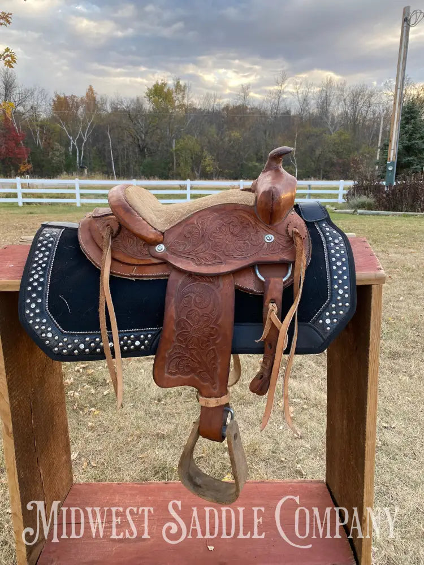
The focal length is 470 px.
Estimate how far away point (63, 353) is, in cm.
97.5
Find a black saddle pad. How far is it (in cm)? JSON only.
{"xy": [143, 301], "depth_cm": 101.3}
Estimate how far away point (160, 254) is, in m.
1.00
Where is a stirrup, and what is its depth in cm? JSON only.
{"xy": [207, 481], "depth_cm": 107.5}
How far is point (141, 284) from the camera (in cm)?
101.9
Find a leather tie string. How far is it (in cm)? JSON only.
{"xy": [284, 338], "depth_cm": 95.5}
